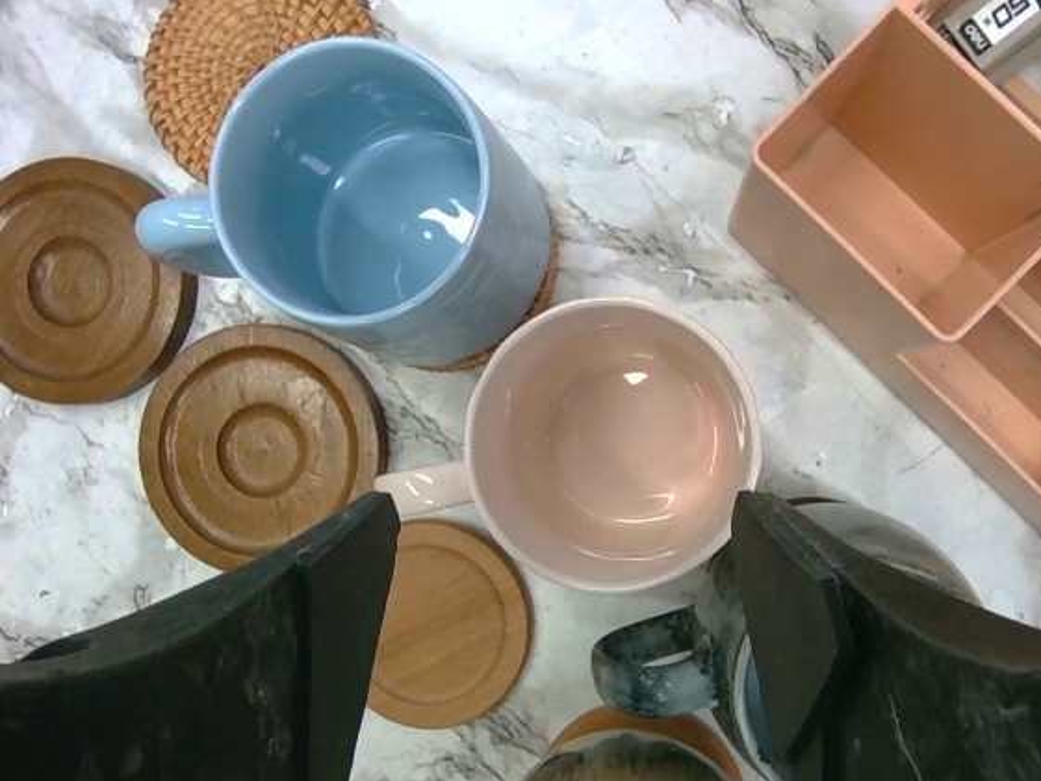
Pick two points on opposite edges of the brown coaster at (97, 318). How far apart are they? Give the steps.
True size ~ 10.4 cm
Opposite edges: (98, 164), (98, 399)
Apparent size = 399 - 164 = 235 px
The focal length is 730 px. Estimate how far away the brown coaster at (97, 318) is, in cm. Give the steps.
Distance = focal length * true size / apparent size = 730 * 10.4 / 235 = 32.3 cm
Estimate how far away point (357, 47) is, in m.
0.222
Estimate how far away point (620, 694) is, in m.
0.229
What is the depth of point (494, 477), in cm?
23.0
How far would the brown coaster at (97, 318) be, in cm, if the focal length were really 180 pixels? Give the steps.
Distance = focal length * true size / apparent size = 180 * 10.4 / 235 = 8.0 cm
